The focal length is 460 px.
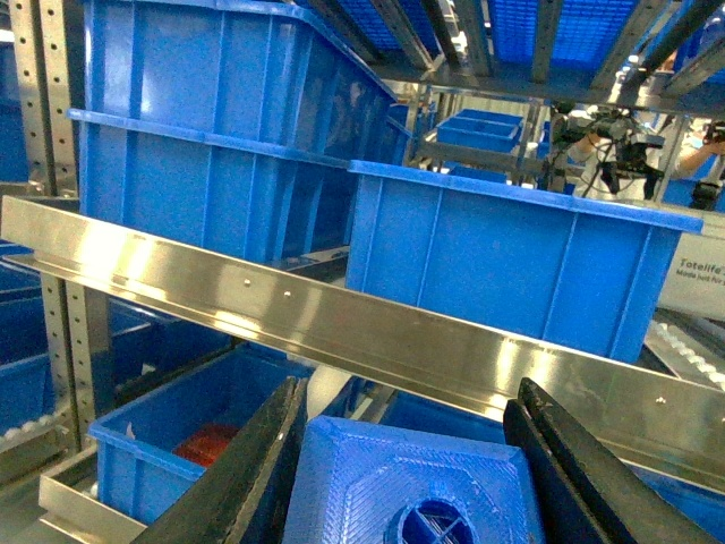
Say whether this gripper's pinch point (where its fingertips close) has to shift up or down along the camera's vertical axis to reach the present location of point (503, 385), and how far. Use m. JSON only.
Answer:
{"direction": "down", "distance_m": 0.092}

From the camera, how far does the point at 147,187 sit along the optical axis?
2.132 ft

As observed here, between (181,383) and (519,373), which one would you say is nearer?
(519,373)

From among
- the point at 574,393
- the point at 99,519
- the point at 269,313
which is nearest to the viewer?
the point at 574,393

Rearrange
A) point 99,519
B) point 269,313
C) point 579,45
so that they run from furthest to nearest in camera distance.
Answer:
point 579,45, point 99,519, point 269,313

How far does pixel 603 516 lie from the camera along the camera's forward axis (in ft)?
0.216

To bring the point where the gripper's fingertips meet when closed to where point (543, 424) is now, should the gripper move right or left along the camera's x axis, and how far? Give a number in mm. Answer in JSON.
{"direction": "right", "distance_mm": 22}

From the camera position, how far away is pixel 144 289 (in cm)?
64.2

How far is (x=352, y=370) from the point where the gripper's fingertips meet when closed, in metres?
0.461

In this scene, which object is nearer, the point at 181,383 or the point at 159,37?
the point at 159,37

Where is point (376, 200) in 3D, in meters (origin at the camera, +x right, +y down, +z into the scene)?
(0.007, -0.094, 0.520)

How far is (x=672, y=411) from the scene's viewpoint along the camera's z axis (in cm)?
45.4

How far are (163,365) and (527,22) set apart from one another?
1.358 m

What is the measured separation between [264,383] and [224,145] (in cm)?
84.3

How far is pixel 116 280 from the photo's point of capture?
0.657 meters

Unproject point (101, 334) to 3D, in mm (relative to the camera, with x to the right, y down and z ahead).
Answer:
(-575, 113, 972)

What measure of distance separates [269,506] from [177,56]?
670 mm

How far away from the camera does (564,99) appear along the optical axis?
118.8 cm

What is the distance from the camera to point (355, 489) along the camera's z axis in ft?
0.226

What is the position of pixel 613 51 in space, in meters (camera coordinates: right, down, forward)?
(0.509, -0.484, 0.945)

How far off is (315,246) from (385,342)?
288mm

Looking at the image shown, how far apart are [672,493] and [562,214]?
0.899 metres

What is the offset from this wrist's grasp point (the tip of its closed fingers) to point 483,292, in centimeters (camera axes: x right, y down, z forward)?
(11.6, -1.1, 40.6)

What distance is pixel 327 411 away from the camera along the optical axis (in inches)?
42.34

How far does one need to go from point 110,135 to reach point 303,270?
0.343m

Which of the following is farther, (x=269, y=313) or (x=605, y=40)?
(x=605, y=40)

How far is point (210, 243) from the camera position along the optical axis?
0.634m
